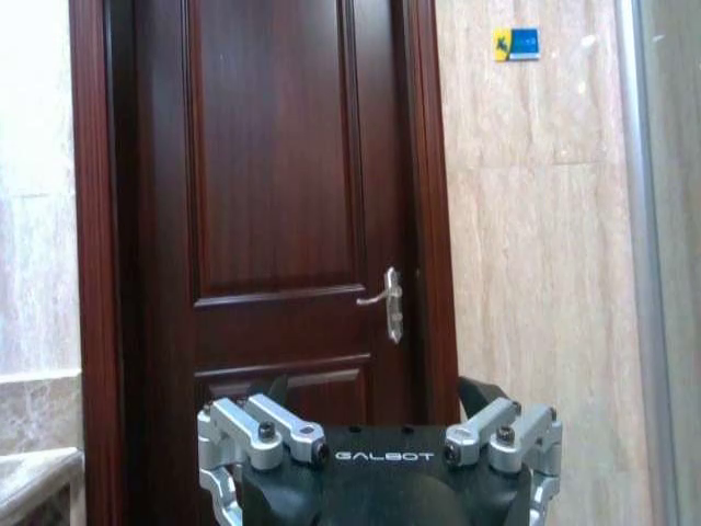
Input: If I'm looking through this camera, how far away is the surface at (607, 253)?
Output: 901 mm
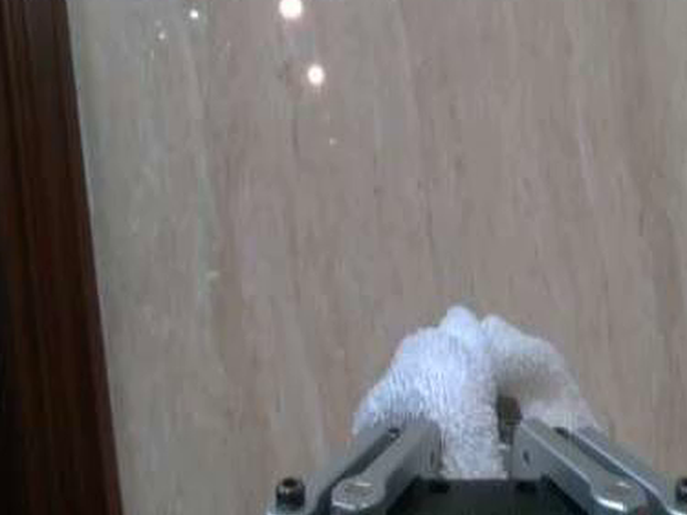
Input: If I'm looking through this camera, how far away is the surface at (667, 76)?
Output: 427 mm
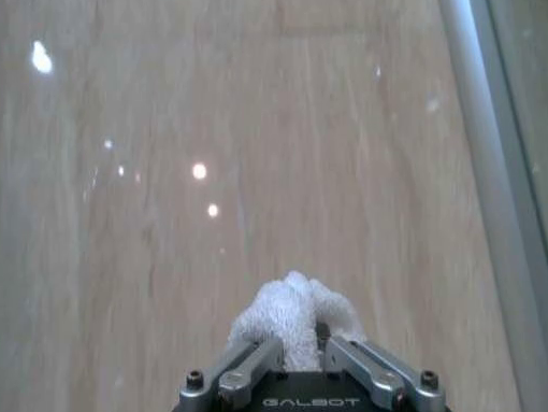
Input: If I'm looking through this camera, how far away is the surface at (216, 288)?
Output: 326 mm
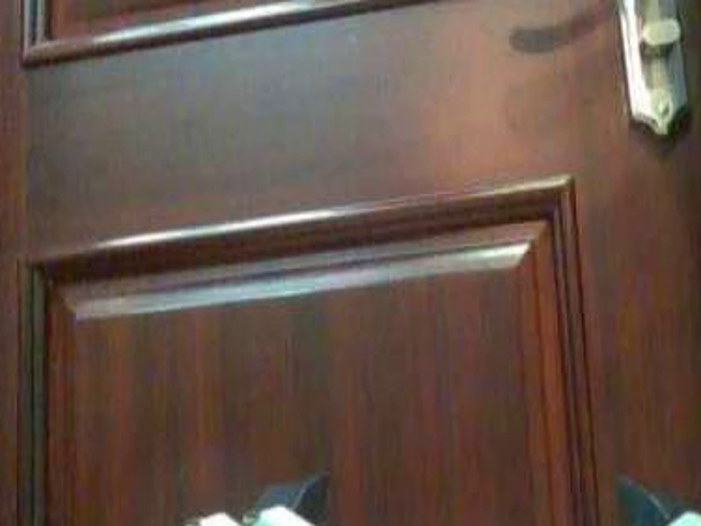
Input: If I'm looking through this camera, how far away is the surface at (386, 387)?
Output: 460 mm
